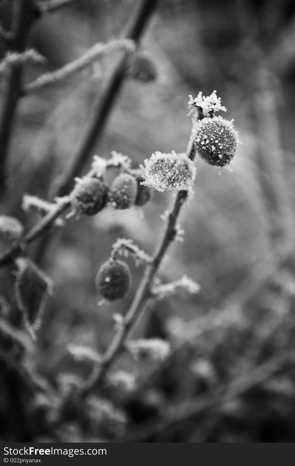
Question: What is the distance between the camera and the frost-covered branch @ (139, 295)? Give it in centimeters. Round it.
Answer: 18 cm

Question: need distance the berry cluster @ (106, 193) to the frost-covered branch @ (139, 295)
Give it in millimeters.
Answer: 32 mm

